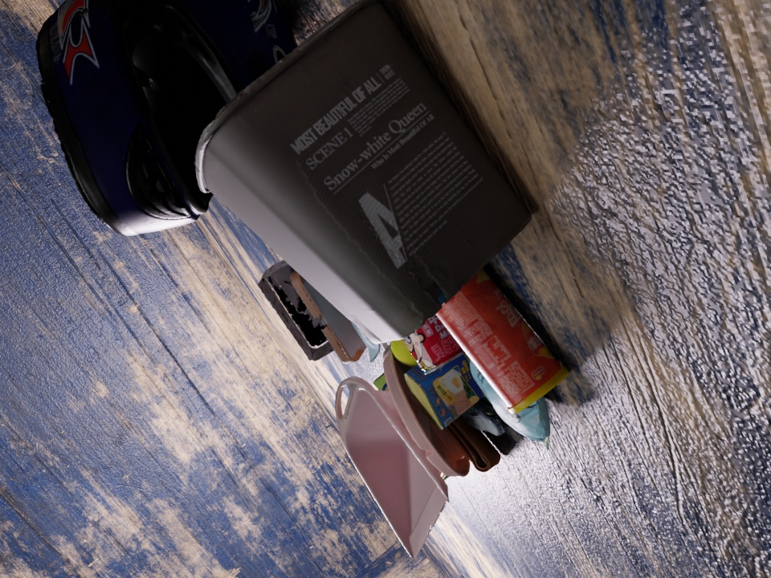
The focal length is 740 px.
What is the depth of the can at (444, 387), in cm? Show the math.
Opposite edges: (410, 368), (452, 423)
Physical span ≈ 9.4 cm
Apparent span = √((452 - 410)² + (423 - 368)²) = 69 px
Depth = focal length × physical span / apparent span = 740 × 9.4 / 69 = 100.8 cm
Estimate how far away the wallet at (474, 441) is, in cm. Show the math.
Opposite edges: (457, 420), (492, 467)
Physical span ≈ 9.0 cm
Apparent span = √((492 - 457)² + (467 - 420)²) = 59 px
Depth = focal length × physical span / apparent span = 740 × 9.0 / 59 = 112.9 cm
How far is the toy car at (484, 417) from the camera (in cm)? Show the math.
Opposite edges: (476, 402), (501, 435)
Physical span ≈ 5.9 cm
Apparent span = √((501 - 476)² + (435 - 402)²) = 41 px
Depth = focal length × physical span / apparent span = 740 × 5.9 / 41 = 106.5 cm
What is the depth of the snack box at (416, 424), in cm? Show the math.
Opposite edges: (384, 362), (466, 475)
Physical span ≈ 25.9 cm
Apparent span = √((466 - 384)² + (475 - 362)²) = 140 px
Depth = focal length × physical span / apparent span = 740 × 25.9 / 140 = 136.9 cm
